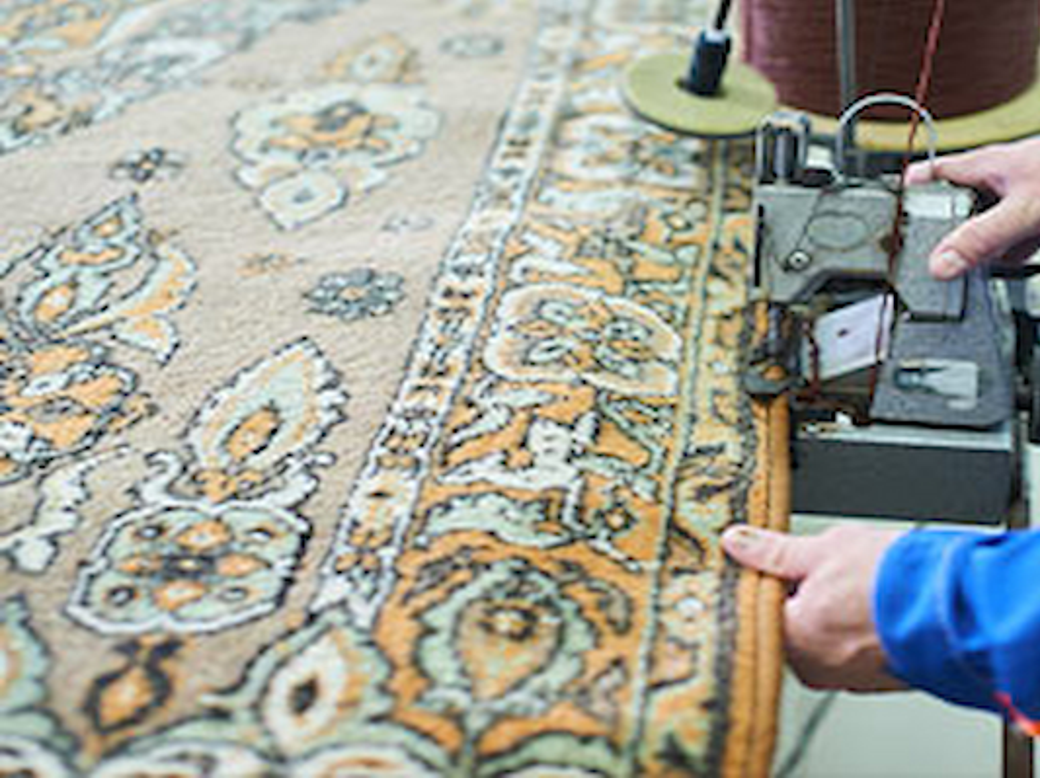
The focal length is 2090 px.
### How much distance separates the camera from the serging machine at x=892, y=338?
1.4 metres.

